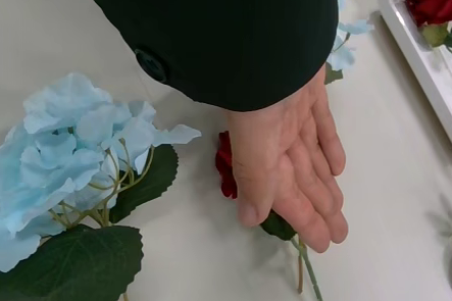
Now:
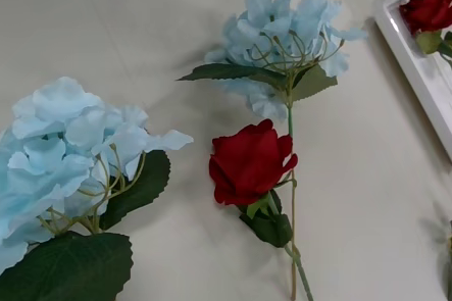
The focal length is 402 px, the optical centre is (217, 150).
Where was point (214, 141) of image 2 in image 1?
[221, 135]
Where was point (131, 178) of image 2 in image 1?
[140, 171]
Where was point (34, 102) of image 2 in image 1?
[44, 98]
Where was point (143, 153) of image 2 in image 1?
[151, 147]
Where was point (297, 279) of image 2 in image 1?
[304, 271]
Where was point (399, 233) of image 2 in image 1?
[405, 226]
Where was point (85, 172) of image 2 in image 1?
[95, 166]
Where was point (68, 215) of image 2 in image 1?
[79, 209]
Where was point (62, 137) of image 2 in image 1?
[72, 132]
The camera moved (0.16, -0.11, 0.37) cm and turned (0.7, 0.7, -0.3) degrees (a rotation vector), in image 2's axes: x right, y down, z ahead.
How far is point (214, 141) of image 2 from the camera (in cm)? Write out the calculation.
Match in image 1: (221, 135)
Lens distortion: small
Without the rotation = (221, 135) rotated by (-0.7, -0.7, 0.3) degrees = (216, 140)
Parallax in x = 216 - 214 = 2 px, too small to triangulate
Depth by eye ≈ 39.2 cm
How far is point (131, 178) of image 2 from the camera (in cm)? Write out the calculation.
Match in image 1: (140, 171)
Lens distortion: small
Without the rotation = (140, 171) rotated by (-0.7, -0.7, 0.3) degrees = (135, 176)
Parallax in x = 135 - 131 = 4 px, too small to triangulate
Depth by eye ≈ 29.1 cm
